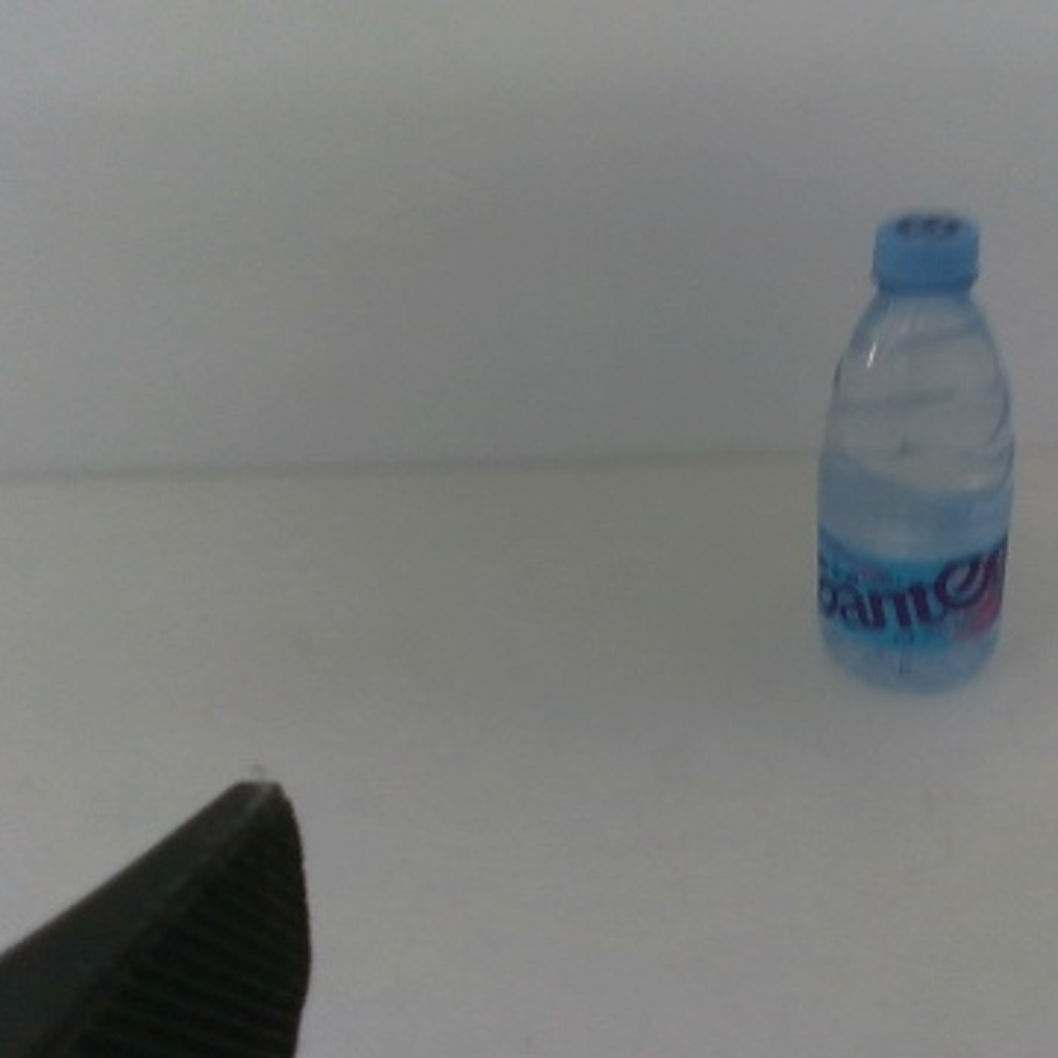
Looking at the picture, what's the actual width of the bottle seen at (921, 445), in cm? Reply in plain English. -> Roughly 6.0 cm.
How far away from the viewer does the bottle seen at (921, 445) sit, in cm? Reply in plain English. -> Around 42.1 cm.
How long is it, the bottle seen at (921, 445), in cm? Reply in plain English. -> Around 16.2 cm long.
